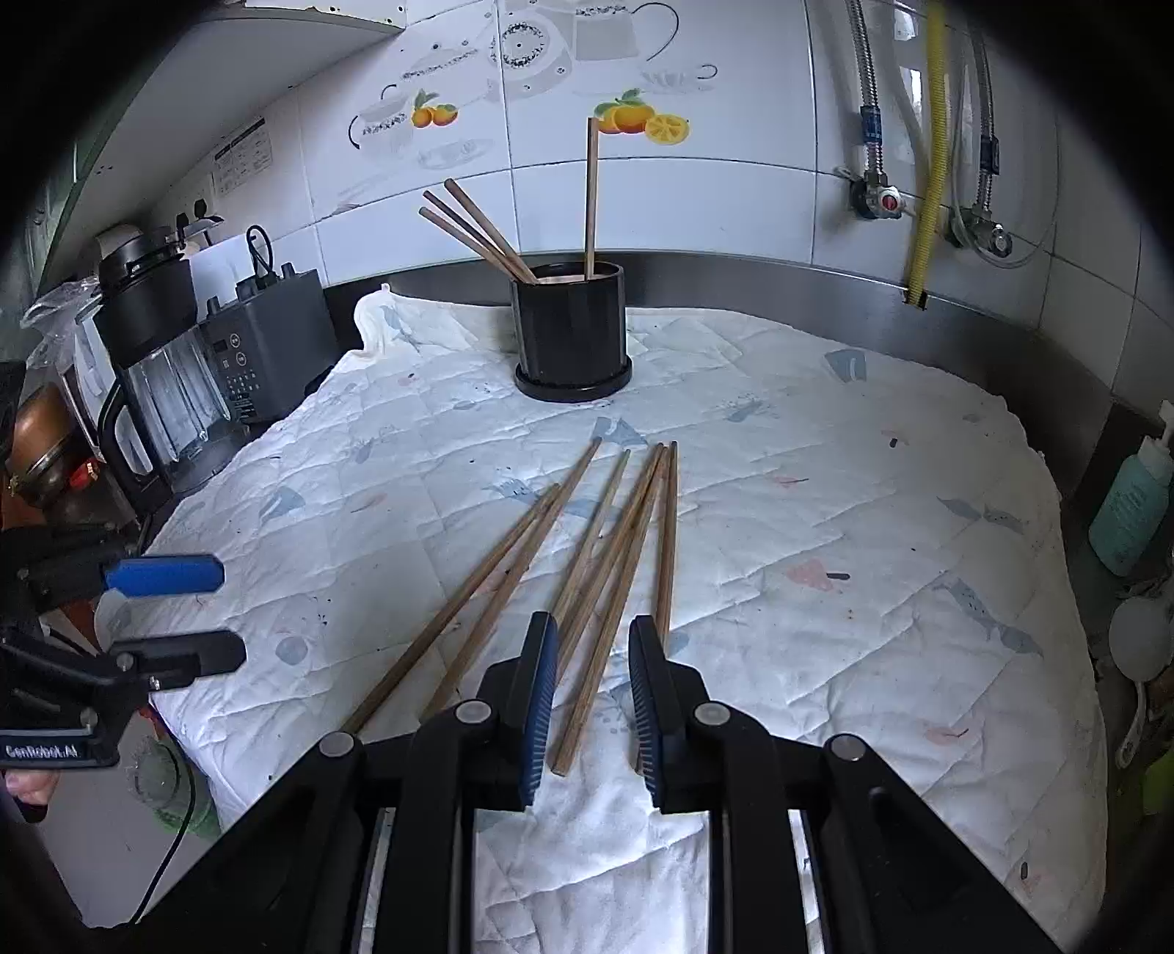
**Question:** will need to grip the dark holder at (572, 326), how wide is it
**Answer:** Something like 9.7 centimeters.

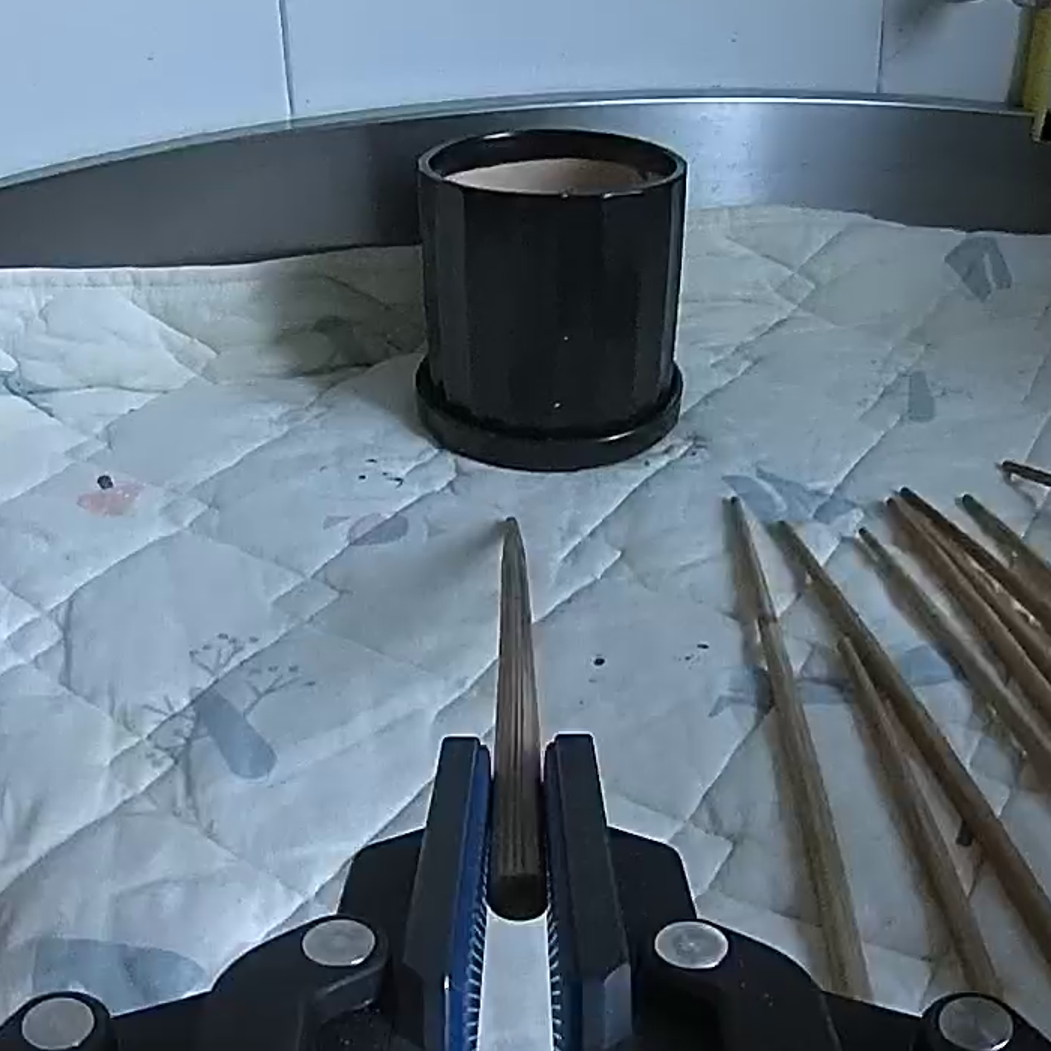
**Question:** will need to grip the dark round holder at (551, 233), how wide is it
**Answer:** Something like 9.6 centimeters.

